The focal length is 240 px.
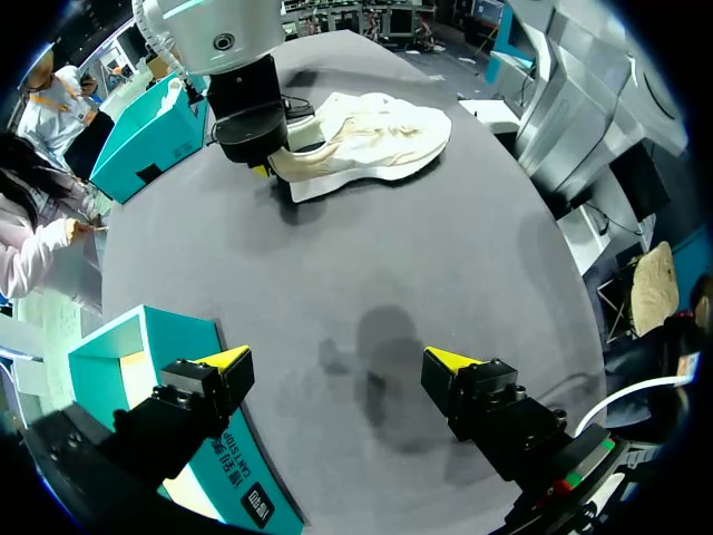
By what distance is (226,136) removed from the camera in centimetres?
18.4

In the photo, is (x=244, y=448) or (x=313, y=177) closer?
(x=244, y=448)

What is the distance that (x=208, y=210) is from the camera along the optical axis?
0.358 meters

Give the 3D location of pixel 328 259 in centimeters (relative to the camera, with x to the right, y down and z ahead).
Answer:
(-2.8, -1.1, 31.9)

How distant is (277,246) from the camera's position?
1.077 feet

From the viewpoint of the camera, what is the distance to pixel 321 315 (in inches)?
11.66

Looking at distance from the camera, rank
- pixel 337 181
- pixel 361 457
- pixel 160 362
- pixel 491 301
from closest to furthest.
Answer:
pixel 160 362, pixel 361 457, pixel 491 301, pixel 337 181

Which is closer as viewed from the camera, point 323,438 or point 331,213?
point 323,438

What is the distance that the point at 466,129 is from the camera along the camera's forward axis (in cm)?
39.0

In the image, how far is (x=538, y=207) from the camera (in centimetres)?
33.0

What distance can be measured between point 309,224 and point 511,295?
12.65 inches

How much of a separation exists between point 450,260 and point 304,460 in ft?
1.137

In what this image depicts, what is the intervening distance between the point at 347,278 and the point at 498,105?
110.8 centimetres

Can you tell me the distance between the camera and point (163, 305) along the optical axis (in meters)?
0.308

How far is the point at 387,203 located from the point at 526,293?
262 millimetres

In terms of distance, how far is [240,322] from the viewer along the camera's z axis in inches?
11.69

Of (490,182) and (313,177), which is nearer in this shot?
(313,177)

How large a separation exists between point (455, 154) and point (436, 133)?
70 millimetres

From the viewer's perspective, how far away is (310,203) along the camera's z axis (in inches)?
13.69

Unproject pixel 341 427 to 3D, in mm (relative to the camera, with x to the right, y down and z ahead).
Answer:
(-10, 204, 250)

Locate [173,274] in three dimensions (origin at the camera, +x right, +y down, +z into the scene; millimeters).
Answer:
(-303, 13, 324)

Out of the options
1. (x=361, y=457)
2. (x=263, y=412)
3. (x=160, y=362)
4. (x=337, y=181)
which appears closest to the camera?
(x=160, y=362)
